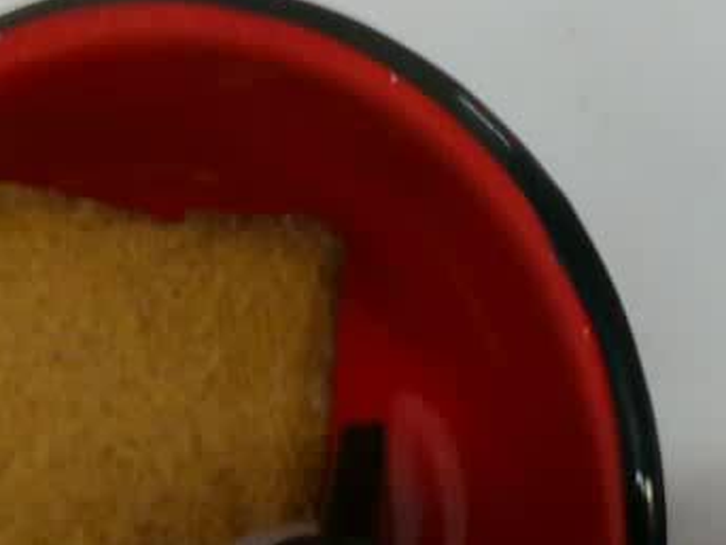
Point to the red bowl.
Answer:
[480,278]

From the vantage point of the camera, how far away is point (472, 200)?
0.578 feet

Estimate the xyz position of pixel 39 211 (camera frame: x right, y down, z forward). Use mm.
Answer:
(-47, -9, 193)

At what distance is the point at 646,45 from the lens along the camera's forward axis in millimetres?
199

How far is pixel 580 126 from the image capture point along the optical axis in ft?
0.657

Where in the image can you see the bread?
(11, 467)

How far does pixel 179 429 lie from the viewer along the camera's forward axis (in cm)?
18.4

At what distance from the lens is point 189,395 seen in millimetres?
185

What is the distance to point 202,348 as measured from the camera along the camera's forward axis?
188mm

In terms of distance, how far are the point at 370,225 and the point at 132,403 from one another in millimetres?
45

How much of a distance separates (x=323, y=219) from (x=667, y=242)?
0.177 feet

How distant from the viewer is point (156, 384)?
0.605ft

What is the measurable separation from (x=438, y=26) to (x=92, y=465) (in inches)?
3.45

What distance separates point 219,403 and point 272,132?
0.041m

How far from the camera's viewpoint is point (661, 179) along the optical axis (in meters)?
0.196

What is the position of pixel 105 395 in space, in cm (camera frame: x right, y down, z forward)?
(-3.6, 1.7, 18.4)
